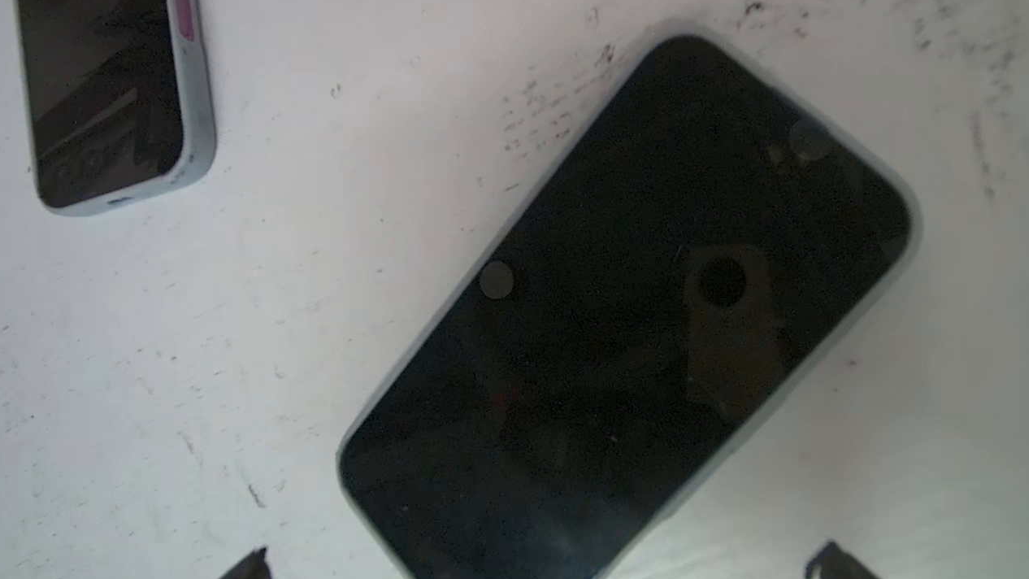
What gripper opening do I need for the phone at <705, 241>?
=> Roughly 0.073 meters
